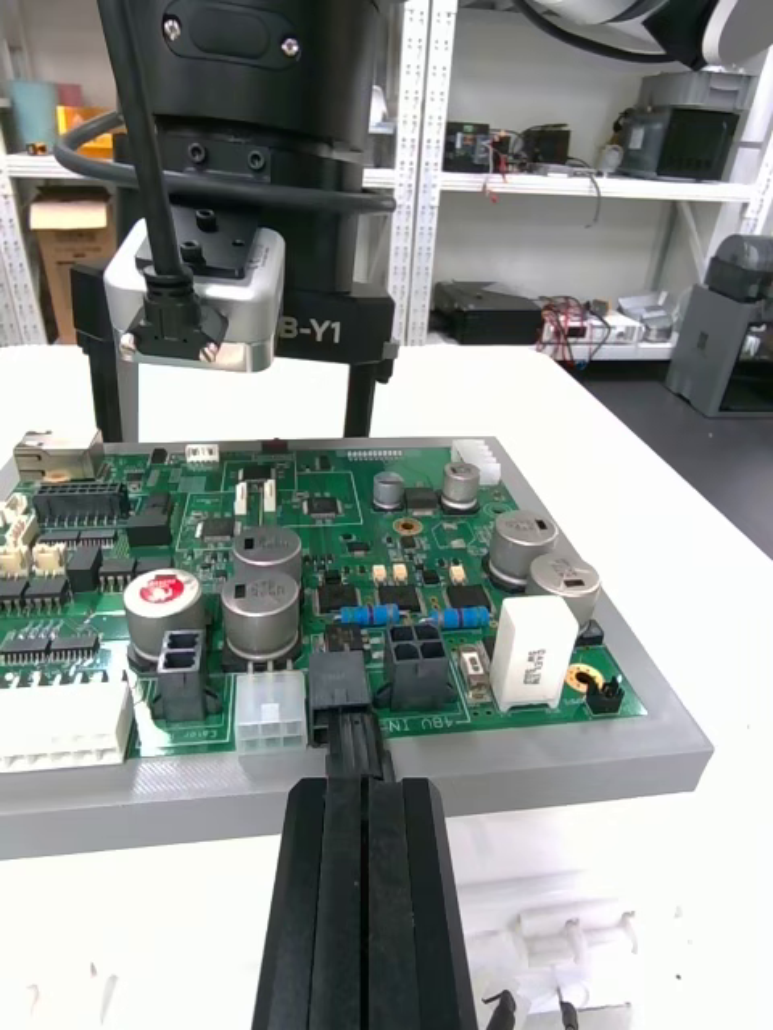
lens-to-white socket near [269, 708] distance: 13 cm
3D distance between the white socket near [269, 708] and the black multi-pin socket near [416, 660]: 3 cm
